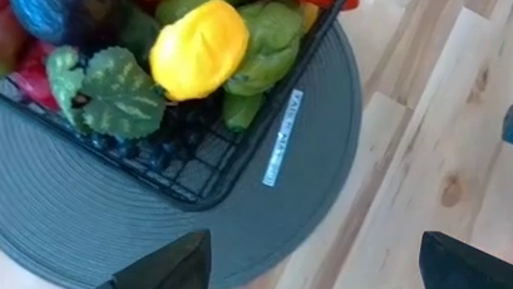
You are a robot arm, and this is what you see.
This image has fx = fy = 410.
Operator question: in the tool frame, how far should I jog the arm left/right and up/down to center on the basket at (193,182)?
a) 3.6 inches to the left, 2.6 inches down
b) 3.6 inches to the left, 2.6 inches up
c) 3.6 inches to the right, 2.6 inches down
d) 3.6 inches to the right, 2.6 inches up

a

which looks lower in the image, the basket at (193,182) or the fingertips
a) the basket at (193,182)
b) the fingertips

b

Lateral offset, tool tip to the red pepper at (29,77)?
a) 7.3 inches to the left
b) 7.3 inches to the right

a

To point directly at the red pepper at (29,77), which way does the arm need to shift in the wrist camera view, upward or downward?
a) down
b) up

b

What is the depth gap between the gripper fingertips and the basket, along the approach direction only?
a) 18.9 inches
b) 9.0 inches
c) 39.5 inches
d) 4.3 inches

b

